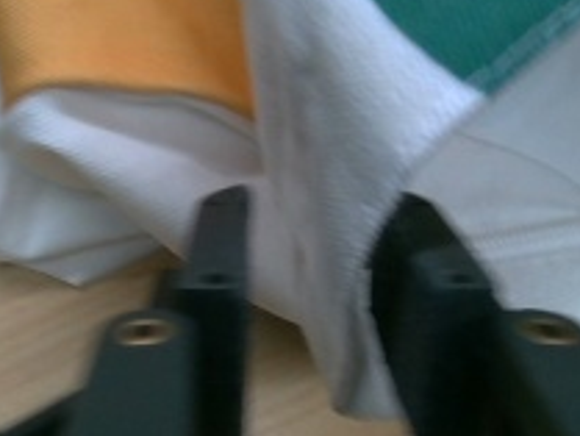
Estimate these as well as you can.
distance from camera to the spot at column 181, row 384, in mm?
The camera is separated from the spot at column 181, row 384 by 63 mm.
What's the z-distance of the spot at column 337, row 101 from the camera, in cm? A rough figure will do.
The camera is separated from the spot at column 337, row 101 by 8 cm.
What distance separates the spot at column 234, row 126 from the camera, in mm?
The spot at column 234, row 126 has a depth from the camera of 132 mm.
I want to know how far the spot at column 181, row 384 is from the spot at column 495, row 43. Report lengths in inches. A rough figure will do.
The distance from the spot at column 181, row 384 to the spot at column 495, row 43 is 2 in.
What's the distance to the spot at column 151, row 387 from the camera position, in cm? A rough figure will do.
The spot at column 151, row 387 is at a depth of 6 cm.
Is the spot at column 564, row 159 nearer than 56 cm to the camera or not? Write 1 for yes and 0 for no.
1
